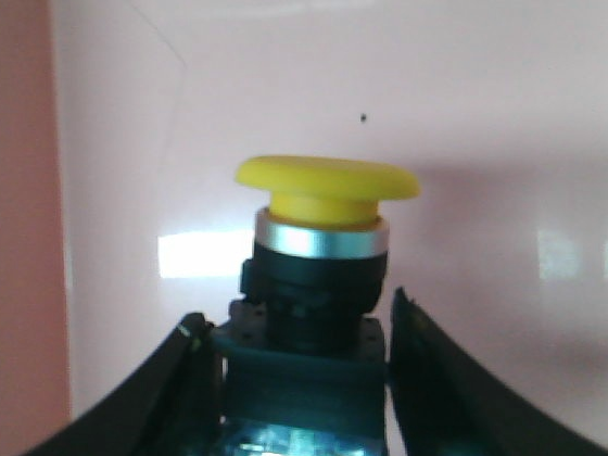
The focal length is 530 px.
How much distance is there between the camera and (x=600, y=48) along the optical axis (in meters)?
0.20

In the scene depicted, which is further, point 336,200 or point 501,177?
point 501,177

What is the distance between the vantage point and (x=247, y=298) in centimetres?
11.7

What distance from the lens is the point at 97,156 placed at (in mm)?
228

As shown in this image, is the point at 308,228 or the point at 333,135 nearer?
the point at 308,228

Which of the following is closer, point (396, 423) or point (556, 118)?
point (396, 423)

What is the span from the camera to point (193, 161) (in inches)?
8.84

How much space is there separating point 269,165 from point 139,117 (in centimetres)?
14.2

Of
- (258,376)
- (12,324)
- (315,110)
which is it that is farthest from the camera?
(315,110)

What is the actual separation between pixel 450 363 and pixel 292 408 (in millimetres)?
29

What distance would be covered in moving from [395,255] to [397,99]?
6.3cm

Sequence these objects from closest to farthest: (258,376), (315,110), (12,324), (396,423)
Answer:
1. (396,423)
2. (258,376)
3. (12,324)
4. (315,110)

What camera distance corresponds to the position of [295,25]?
21.7 cm

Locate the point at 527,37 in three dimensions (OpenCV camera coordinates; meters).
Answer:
(0.087, -0.074, 0.208)

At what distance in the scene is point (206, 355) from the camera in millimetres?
102

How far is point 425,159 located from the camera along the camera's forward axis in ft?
0.70

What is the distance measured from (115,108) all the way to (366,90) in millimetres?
107

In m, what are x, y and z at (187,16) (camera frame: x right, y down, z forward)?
(-0.049, -0.089, 0.222)

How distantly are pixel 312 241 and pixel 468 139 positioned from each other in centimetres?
13.5

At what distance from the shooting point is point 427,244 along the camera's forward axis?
8.50 inches

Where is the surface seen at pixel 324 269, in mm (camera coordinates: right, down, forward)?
(4, 8, 100)

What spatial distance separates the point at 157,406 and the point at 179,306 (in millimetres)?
153

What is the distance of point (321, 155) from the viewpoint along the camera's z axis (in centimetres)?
21.9
